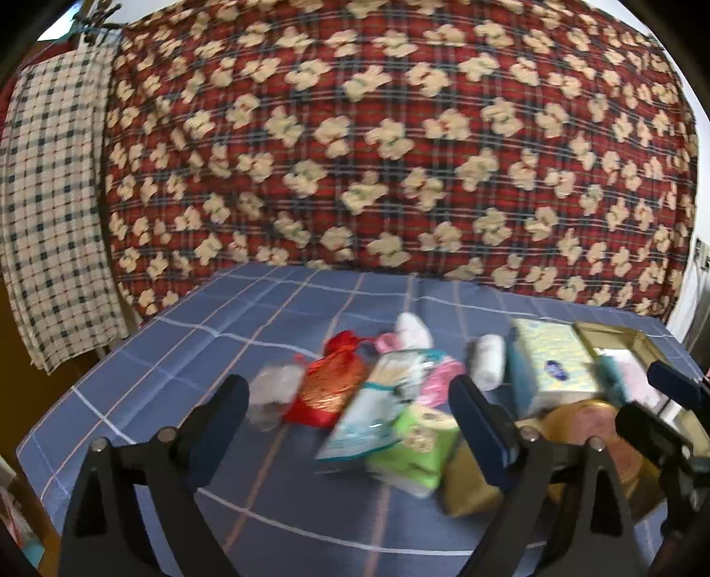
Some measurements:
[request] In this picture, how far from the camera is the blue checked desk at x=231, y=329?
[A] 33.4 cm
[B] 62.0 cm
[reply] A
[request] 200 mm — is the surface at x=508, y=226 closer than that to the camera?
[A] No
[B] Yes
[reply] A
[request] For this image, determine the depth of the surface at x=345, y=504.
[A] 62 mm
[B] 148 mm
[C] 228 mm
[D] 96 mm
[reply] B
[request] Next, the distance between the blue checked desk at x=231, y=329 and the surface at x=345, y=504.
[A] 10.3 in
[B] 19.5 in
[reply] A
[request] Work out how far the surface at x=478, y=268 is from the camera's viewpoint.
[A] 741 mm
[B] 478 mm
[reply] B
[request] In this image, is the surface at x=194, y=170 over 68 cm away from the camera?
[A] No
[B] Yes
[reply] A
